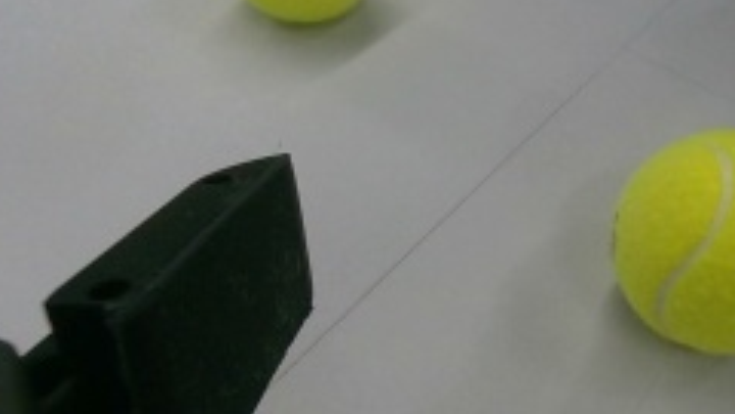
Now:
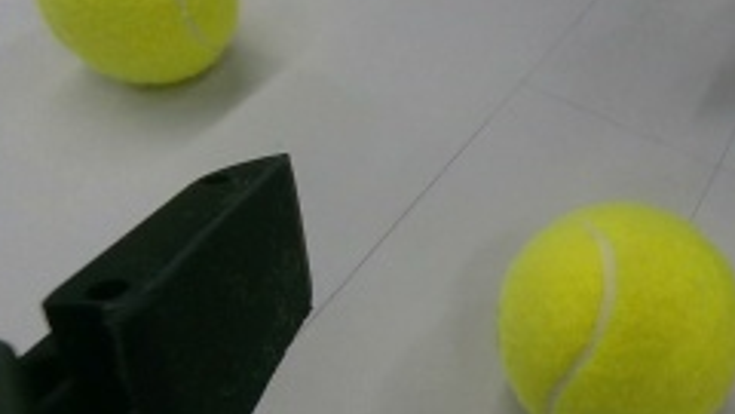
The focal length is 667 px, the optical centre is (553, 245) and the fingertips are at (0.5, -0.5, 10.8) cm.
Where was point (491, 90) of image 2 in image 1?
[594, 53]
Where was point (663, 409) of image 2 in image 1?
out of view
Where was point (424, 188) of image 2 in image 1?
[532, 130]
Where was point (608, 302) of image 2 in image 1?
[725, 201]
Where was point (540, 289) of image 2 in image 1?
[664, 191]
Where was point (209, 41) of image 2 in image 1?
out of view
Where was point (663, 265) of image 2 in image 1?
out of view
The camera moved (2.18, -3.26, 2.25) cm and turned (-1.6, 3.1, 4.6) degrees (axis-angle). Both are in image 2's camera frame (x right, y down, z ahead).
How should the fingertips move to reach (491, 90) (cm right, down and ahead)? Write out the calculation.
Same point in image 1: (594, 53)
Lens distortion: small
With the camera's turn undone = (594, 53) rotated by (1.6, -3.1, -4.6) degrees = (542, 32)
Disparity in y = 32 − 90 = -58 px
Pixels from centre = 32 − 245 = -213 px
Depth = (focal length × move down − pixels from centre × move ahead) ÷ disparity = (667 × (-3.26) − (-213) × 2.25) ÷ (-58) = (-2174.42 − (-479.25)) ÷ (-58) = -1695.17 ÷ (-58) = 29.2 cm
Right of the camera = (x − centre x) × depth ÷ focal length = (491 − 553) × 29.2 ÷ 667 = -2.7 cm
Down from the camera = (y − centre y) × depth ÷ focal length = (90 − 245) × 29.2 ÷ 667 = -6.8 cm
Offset = (right, down, depth) − fingertips = (-2.7, -6.8, 29.2) − (0.5, -0.5, 10.8) = (-3.2, -6.3, 18.4) cm
Is that point where the fingertips would close? no
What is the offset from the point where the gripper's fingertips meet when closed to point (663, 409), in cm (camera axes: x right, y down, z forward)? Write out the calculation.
Same point in image 1: out of view, so can't triangulate
Depth by eye ≈ 15.6 cm
Right of the camera = (x − centre x) × depth ÷ focal length = (663 − 553) × 15.6 ÷ 667 = 2.6 cm
Down from the camera = (y − centre y) × depth ÷ focal length = (409 − 245) × 15.6 ÷ 667 = 3.8 cm
Offset = (right, down, depth) − fingertips = (2.6, 3.8, 15.6) − (0.5, -0.5, 10.8) = (2.1, 4.3, 4.8) cm
Is that point where the fingertips would close? no
